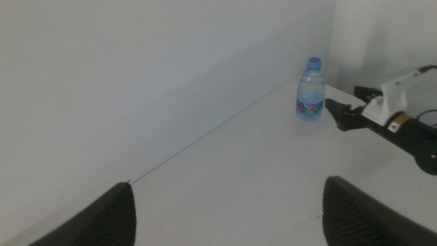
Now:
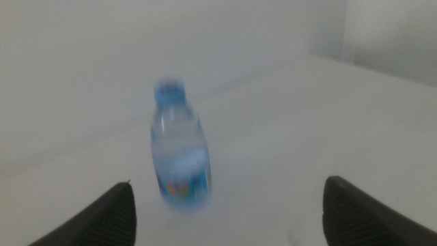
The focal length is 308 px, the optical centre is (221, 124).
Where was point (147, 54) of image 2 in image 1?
[178, 111]
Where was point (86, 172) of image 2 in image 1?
[145, 207]
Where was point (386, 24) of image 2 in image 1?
[365, 50]
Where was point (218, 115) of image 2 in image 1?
[233, 149]
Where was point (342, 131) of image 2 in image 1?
[326, 165]
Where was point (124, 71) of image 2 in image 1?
[162, 127]
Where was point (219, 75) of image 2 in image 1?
[230, 111]
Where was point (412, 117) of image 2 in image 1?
[377, 150]
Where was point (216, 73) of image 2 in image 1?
[228, 110]
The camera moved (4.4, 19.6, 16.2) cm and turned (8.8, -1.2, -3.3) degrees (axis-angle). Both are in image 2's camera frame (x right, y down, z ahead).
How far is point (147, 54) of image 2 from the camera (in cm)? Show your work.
Same point in image 1: (178, 111)
Lens distortion: small
Corrected for the turn = (178, 111) rotated by (-8.8, 1.2, 3.3) degrees = (184, 156)
Shift in y = 156 - 54 = 102 px
Pixels from centre = 156 - 124 = 32 px
Depth = (focal length · move down - pixels from centre · move ahead) / shift = (308 · 19.6 - 32 · 16.2) / 102 = (6036.8 - 518.4) / 102 = 5518.4 / 102 = 54.1 cm
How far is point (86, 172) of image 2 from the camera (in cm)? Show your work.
Same point in image 1: (145, 207)
Lens distortion: small
Corrected for the turn = (145, 207) rotated by (-8.8, 1.2, 3.3) degrees = (142, 255)
Shift in y = 255 - 172 = 83 px
Pixels from centre = 255 - 124 = 131 px
Depth = (focal length · move down - pixels from centre · move ahead) / shift = (308 · 19.6 - 131 · 16.2) / 83 = (6036.8 - 2122.2) / 83 = 3914.6 / 83 = 47.2 cm
